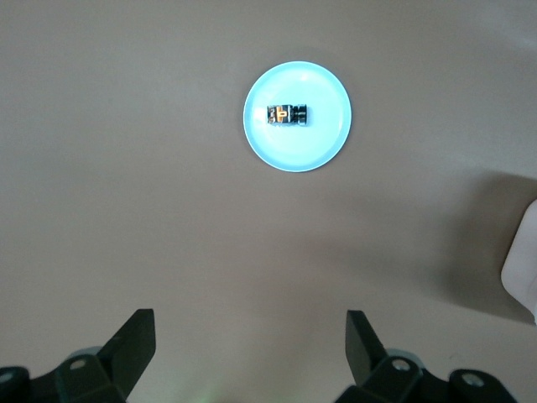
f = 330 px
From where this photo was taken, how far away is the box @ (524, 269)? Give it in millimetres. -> ~520mm
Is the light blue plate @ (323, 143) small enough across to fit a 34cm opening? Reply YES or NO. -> YES
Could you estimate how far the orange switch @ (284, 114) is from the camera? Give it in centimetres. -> ~54.4cm
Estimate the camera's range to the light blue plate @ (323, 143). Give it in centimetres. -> ~57.6cm
